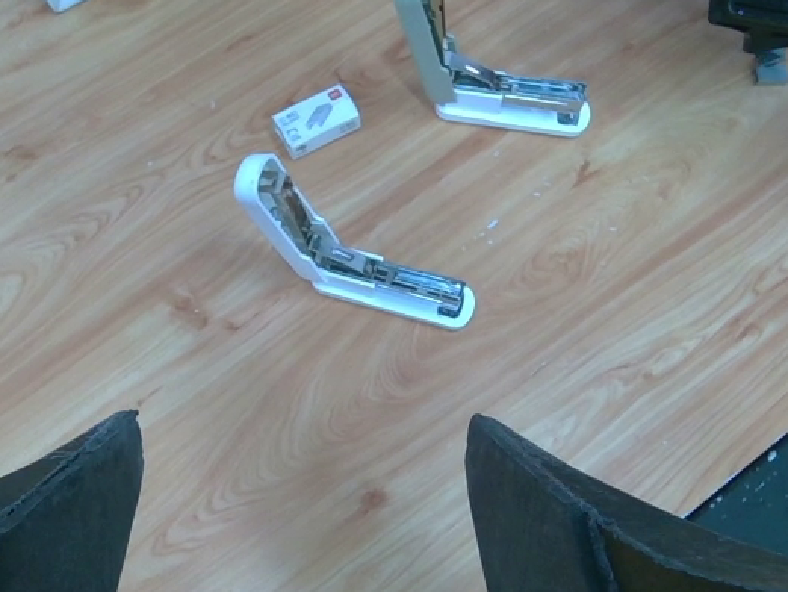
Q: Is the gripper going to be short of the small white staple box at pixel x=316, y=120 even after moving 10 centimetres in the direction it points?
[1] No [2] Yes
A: 2
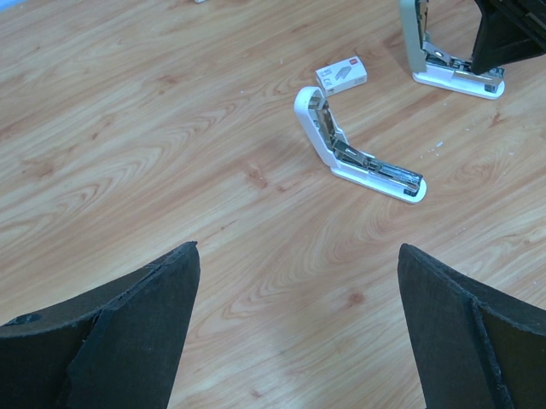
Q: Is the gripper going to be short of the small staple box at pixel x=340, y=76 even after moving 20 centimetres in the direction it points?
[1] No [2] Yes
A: 2
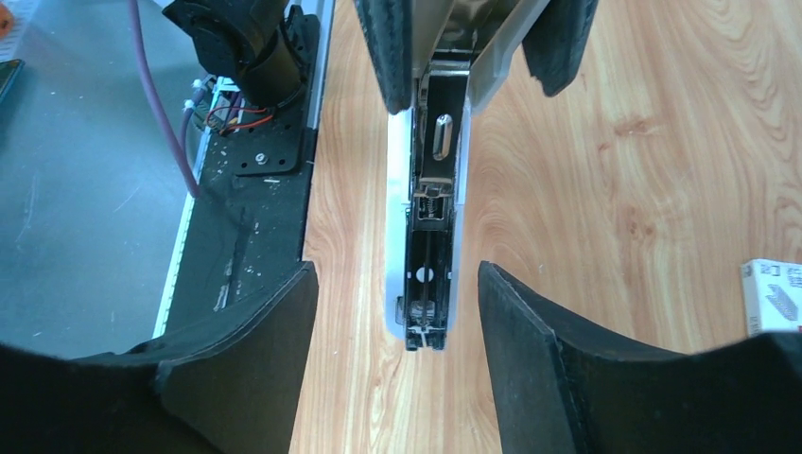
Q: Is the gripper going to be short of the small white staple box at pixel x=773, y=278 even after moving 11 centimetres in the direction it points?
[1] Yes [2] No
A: 2
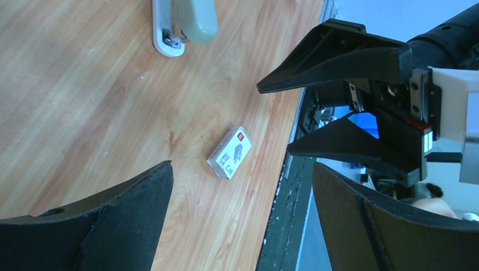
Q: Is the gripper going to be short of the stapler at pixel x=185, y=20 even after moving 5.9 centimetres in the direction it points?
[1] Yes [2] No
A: 1
